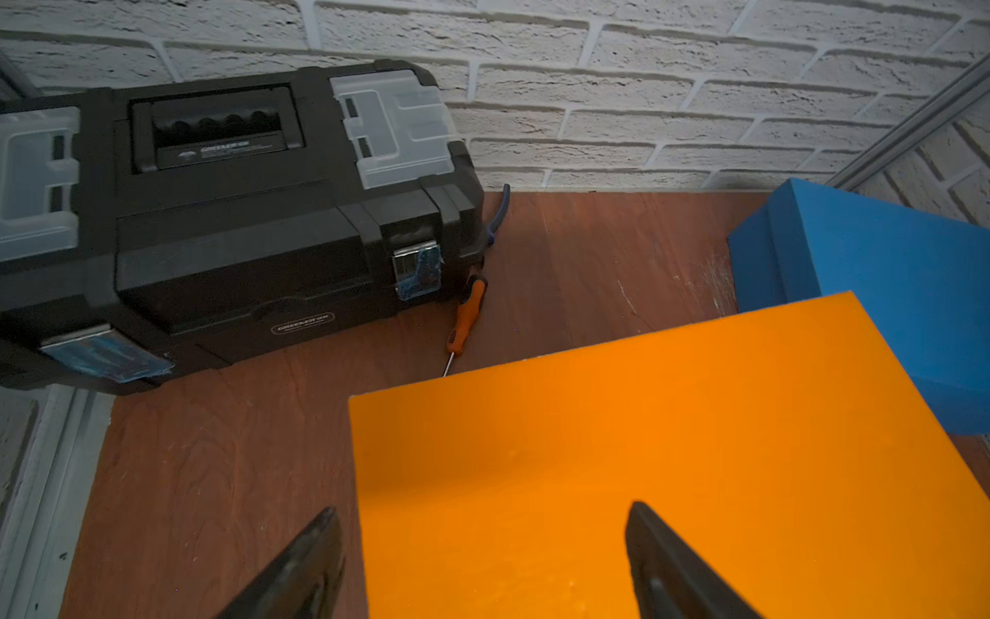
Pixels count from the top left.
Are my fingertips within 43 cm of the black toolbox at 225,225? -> Yes.
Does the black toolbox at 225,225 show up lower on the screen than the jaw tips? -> No.
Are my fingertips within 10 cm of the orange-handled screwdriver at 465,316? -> No.
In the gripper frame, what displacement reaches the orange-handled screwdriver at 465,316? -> Left by 2.9 cm, then down by 10.5 cm, then forward by 31.5 cm.
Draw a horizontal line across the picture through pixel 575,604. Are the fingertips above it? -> Yes.
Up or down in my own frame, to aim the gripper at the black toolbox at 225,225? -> Up.
